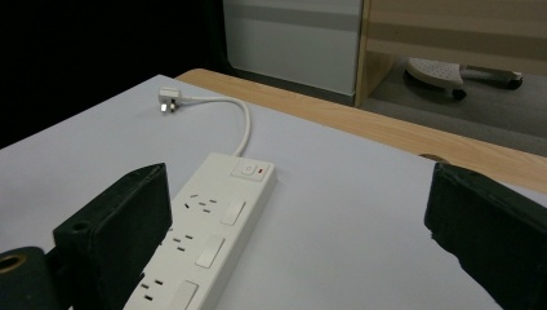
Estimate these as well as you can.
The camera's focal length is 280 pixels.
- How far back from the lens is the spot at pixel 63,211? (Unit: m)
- Roughly 0.33 m.
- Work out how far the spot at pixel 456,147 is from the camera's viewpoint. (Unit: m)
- Roughly 0.37 m.
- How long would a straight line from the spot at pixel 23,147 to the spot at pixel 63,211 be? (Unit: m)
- Just about 0.20 m.
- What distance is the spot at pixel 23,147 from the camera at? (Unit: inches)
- It's about 17 in away.
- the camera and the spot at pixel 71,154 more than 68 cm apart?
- No
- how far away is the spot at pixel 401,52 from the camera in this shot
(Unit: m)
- Somewhere near 1.31 m.
